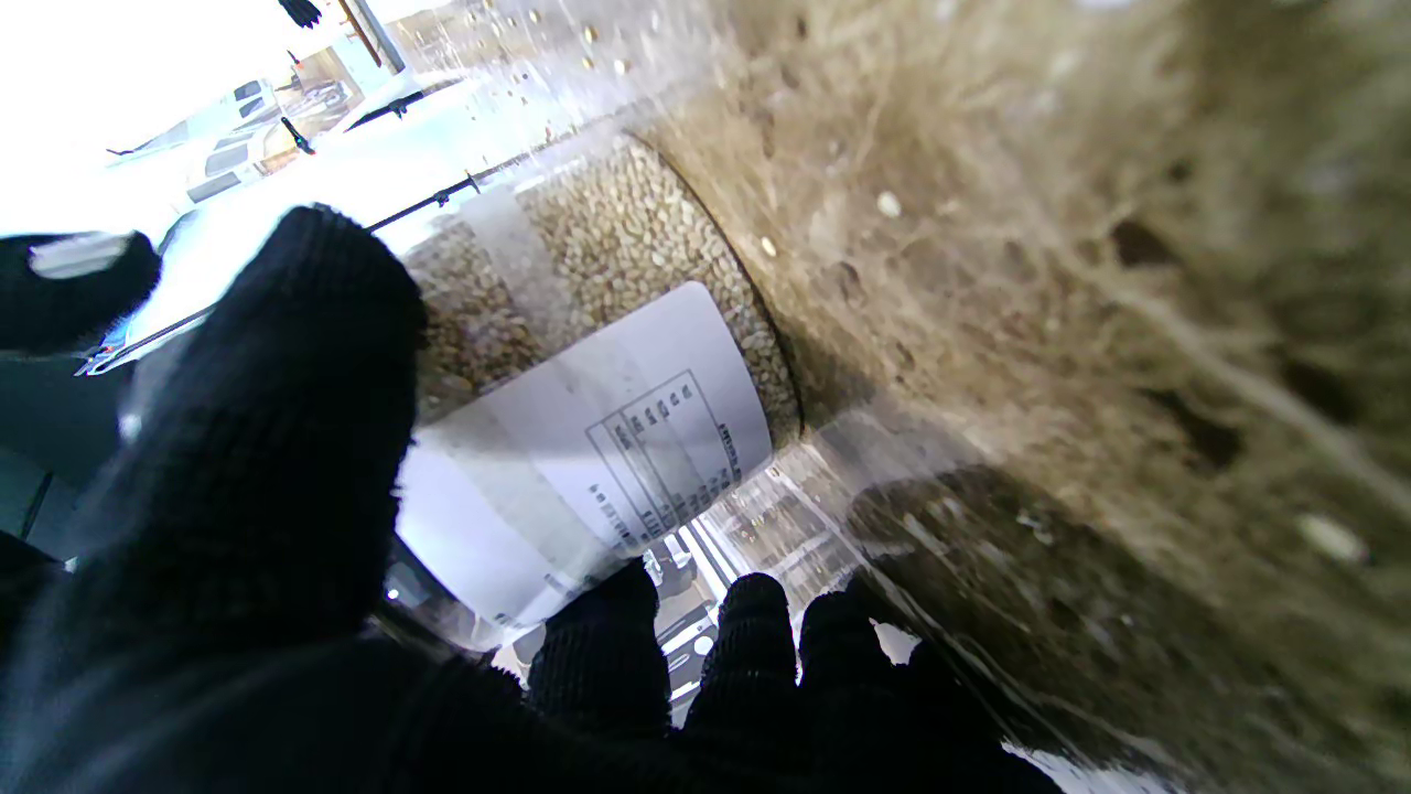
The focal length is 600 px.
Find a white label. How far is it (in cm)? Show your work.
Position in the image: (595, 453)
Edge pixels: (420, 559), (748, 376)
Apparent size = sqrt((748 - 420)^2 + (559 - 376)^2) = 376 px
Real size ≈ 6.0 cm
Distance = focal length * real size / apparent size = 600 * 6.0 / 376 = 9.6 cm
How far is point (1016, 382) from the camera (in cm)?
6.1
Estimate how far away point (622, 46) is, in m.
0.10
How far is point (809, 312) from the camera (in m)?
0.09
